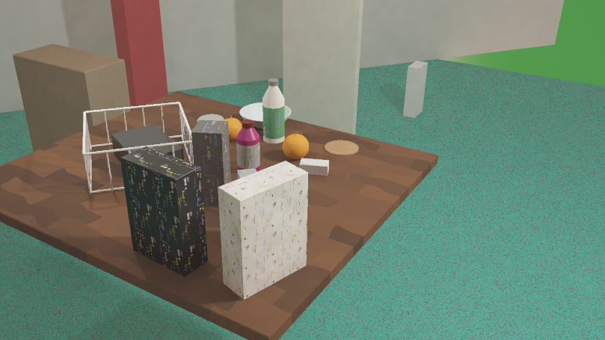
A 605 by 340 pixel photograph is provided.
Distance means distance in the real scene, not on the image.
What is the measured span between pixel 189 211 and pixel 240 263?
0.14 metres

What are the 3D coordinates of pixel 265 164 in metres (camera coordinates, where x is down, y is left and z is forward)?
(-0.016, 0.103, 1.592)

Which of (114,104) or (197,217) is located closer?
(197,217)

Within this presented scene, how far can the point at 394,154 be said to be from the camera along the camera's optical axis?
1.66 m

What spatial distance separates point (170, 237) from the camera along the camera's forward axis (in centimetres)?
112.5

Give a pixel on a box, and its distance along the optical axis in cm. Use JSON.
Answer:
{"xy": [212, 157], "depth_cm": 132.7}

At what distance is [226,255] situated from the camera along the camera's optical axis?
1.08 m

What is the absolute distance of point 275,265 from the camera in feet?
3.67

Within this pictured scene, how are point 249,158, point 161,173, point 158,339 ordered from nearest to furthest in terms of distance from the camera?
point 161,173 → point 249,158 → point 158,339

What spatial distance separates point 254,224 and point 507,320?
1.75 meters

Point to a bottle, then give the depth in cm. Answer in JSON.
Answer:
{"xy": [248, 146], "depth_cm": 150.1}

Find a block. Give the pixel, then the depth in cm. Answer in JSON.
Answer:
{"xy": [315, 167], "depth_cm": 152.5}

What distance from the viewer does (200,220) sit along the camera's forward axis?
1139mm

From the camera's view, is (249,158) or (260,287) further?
(249,158)

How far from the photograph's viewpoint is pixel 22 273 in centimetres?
264.6

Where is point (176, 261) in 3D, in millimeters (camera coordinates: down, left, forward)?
(180, 248, 1142)

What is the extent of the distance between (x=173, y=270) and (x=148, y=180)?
0.20 metres

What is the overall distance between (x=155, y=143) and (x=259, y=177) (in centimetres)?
58.1

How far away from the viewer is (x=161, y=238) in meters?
1.14

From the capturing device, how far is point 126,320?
2.38m
